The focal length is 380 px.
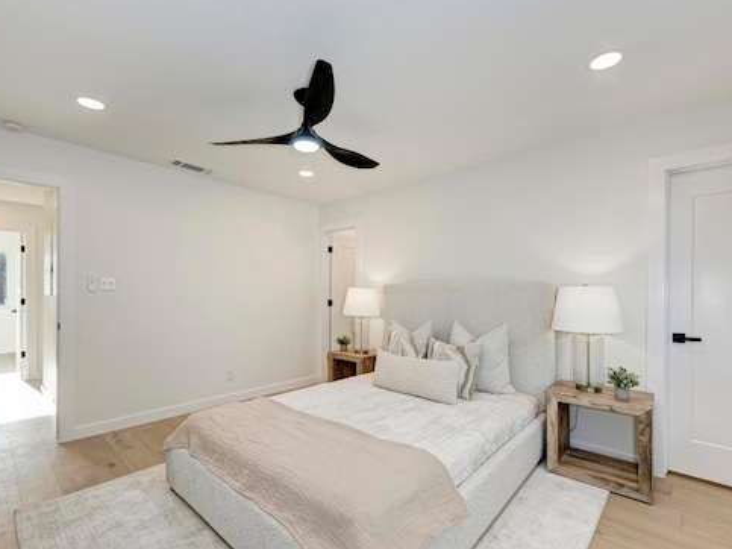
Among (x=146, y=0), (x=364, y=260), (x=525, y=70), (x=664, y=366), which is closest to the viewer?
(x=146, y=0)

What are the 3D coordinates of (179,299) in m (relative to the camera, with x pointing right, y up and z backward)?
(-1.91, -0.27, -3.92)

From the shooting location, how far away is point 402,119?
2.71 m

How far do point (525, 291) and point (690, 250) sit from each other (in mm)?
1077

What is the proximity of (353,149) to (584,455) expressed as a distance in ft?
9.81

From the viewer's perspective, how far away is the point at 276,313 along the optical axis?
4.74 meters

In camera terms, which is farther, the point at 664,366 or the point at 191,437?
the point at 664,366

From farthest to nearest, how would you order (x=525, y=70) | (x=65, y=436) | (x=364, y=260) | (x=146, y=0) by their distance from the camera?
(x=364, y=260) → (x=65, y=436) → (x=525, y=70) → (x=146, y=0)

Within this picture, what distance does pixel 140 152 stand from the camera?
342 centimetres

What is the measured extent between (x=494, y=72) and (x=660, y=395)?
2376mm

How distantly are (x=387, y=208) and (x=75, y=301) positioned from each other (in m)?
3.09

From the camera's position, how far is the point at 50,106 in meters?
2.61

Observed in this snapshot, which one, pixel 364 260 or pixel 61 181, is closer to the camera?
pixel 61 181

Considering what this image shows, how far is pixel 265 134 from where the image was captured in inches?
118

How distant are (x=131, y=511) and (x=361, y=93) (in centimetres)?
282

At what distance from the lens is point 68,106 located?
2607 mm

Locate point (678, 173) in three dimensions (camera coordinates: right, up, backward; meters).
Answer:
(2.16, 0.69, -2.65)

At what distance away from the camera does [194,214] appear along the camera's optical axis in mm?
4050

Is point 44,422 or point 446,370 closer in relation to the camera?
point 446,370

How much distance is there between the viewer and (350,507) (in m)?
1.32

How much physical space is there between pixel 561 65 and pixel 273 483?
2.51m

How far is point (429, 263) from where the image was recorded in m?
3.93

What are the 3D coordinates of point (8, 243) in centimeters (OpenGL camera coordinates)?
(-684, 57, -740)
